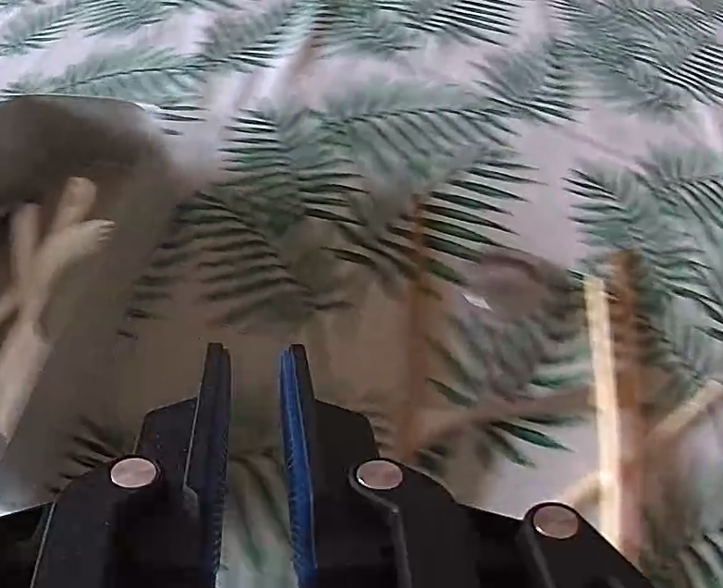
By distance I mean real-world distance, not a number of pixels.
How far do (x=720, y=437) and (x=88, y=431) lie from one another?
0.300 meters

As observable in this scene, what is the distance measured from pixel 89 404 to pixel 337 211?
0.521 feet

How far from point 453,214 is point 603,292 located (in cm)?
9.0

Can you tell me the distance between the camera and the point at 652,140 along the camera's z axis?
33.3 cm

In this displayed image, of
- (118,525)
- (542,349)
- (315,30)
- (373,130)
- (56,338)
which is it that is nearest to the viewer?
(118,525)

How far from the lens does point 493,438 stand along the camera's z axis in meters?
0.238

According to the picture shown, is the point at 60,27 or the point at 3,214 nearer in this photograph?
the point at 3,214

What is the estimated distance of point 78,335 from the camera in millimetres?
215

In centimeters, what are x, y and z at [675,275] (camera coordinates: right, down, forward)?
(17.5, -0.5, 28.1)

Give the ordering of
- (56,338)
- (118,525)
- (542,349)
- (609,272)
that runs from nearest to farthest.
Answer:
(118,525) < (56,338) < (542,349) < (609,272)

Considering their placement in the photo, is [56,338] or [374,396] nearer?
[56,338]

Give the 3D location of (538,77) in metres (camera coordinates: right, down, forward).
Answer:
(0.127, -0.144, 0.361)

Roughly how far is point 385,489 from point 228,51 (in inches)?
14.36

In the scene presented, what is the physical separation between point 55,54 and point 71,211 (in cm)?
19.7

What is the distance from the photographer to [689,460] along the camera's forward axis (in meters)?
0.230

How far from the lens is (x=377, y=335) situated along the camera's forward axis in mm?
262

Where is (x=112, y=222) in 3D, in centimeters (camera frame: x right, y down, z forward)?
(-10.6, -3.0, 22.6)

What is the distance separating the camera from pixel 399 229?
293mm

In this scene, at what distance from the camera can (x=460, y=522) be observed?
76 mm

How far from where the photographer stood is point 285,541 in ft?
0.701

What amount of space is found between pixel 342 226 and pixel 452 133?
0.317 ft

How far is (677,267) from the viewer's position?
28.4 cm

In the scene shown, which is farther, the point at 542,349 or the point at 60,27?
the point at 60,27
